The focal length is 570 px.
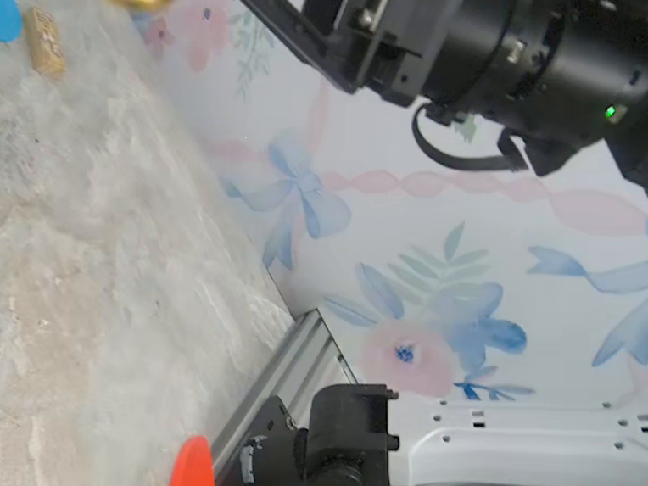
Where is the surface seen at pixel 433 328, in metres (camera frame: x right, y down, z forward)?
(0.133, 0.109, 0.814)

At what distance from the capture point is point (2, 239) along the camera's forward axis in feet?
1.31

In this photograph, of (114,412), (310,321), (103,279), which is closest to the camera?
(114,412)

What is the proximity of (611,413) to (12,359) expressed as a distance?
44.4 centimetres

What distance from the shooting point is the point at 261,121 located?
2.593ft

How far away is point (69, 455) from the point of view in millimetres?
377

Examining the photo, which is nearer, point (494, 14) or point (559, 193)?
point (494, 14)

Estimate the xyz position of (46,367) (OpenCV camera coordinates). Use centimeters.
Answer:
(-20.7, 8.6, 39.1)

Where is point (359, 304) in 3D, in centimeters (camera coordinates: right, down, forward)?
(4.2, 8.2, 82.8)

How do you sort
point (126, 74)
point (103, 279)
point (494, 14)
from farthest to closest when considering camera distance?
point (126, 74) > point (103, 279) > point (494, 14)

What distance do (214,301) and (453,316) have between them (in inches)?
12.82

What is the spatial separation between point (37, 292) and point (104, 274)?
0.274 ft

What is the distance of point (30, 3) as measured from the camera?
1.803ft

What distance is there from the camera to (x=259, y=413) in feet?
2.00

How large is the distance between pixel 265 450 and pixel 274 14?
1.293 feet

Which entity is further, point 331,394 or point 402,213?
point 402,213

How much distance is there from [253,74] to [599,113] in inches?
20.41

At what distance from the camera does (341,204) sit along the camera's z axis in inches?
31.30

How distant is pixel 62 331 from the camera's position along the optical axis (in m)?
0.42

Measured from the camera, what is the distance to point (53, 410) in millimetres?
382

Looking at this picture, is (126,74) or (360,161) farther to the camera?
(360,161)

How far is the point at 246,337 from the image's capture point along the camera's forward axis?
2.152 feet

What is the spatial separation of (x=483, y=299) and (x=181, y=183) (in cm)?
39.1
